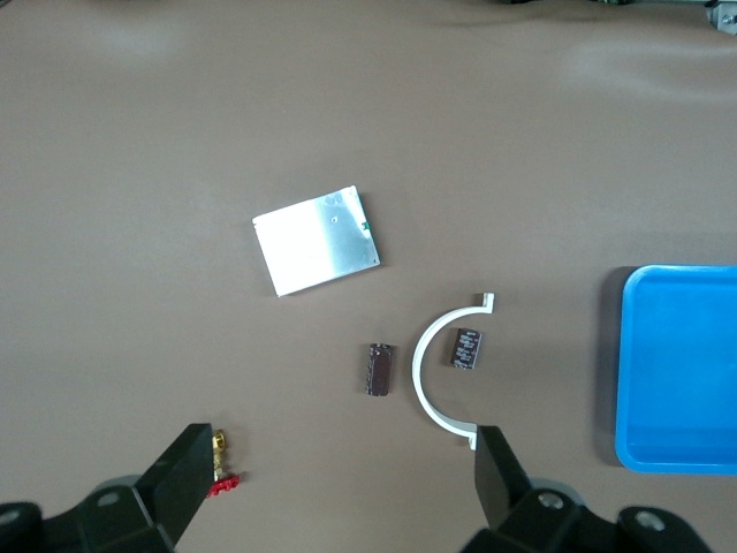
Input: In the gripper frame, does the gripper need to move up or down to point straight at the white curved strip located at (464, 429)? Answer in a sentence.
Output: For pointing at the white curved strip located at (464, 429), the required vertical shift in gripper coordinates is down.
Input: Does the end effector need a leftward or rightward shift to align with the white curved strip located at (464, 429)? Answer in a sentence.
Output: The white curved strip located at (464, 429) is positioned to the gripper's right.
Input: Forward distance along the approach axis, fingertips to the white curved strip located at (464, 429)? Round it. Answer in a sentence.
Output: In the pointing direction, the distance still to close between the jaws and the white curved strip located at (464, 429) is 39 centimetres.
